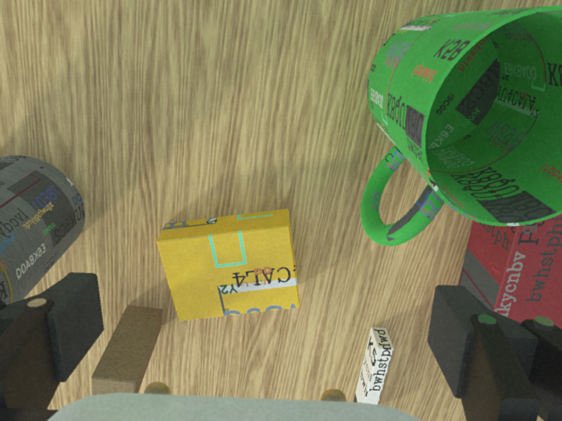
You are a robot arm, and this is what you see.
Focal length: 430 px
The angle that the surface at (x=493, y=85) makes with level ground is 0 degrees.
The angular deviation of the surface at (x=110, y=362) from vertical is 0 degrees.
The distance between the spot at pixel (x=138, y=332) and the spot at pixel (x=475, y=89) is 25 cm.
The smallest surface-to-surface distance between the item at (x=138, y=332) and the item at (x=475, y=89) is 15 cm.
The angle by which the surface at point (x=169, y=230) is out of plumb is 0 degrees.
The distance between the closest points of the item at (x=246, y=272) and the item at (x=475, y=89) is 4 cm.
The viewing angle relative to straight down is 24 degrees.
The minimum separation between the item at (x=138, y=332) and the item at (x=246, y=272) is 2 cm.
